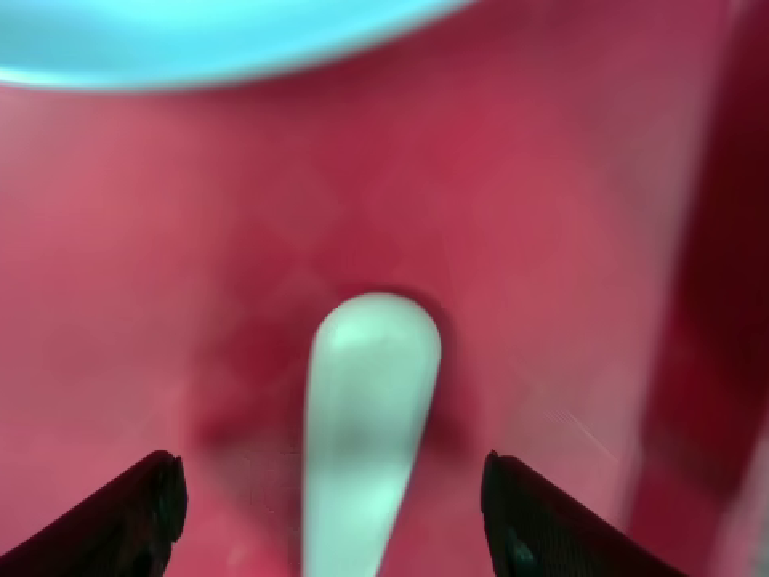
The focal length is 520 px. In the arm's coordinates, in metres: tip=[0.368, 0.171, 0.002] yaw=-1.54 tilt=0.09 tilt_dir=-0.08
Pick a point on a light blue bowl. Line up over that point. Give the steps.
Light blue bowl: pixel (84, 45)
Spot straight below the gripper: (332, 460)
Error right in the image ~ -0.032 m
Error up in the image ~ 0.071 m
Image right, in the arm's axes = (cos(yaw), sin(yaw)) = (cos(-1.54), sin(-1.54)) = (0.031, -1.000)
Image up, in the arm's axes = (-sin(yaw), cos(yaw)) = (1.000, 0.031)
Move = error right * image right + error up * image up = -0.032 * (0.031, -1.000) + 0.071 * (1.000, 0.031) = (0.070, 0.034) m
New position = tip + move = (0.368, 0.171) + (0.070, 0.034) = (0.438, 0.205) m
Distance to move = sqrt(0.070**2 + 0.034**2) = 0.078 m
Lined up to begin with (within 0.02 m)? 0.078 >= 0.02, so no
